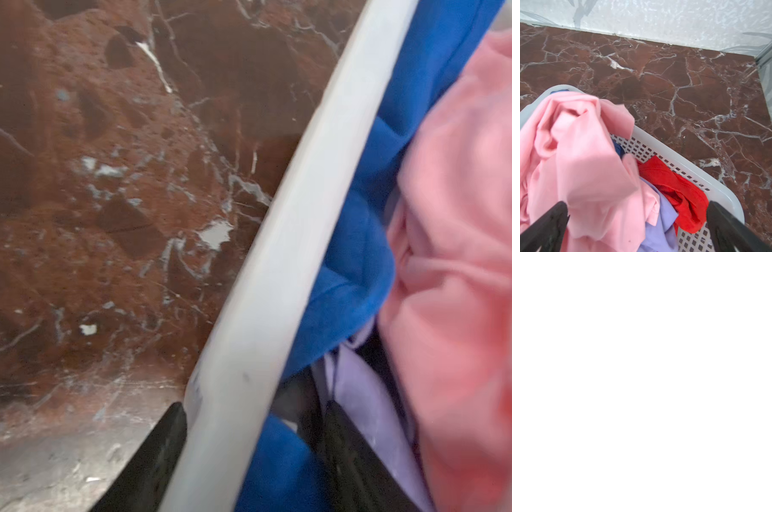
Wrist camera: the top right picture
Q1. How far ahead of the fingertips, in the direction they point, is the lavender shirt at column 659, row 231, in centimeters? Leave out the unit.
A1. 4.1

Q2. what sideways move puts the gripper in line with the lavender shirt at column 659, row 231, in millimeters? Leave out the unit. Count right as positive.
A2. +31

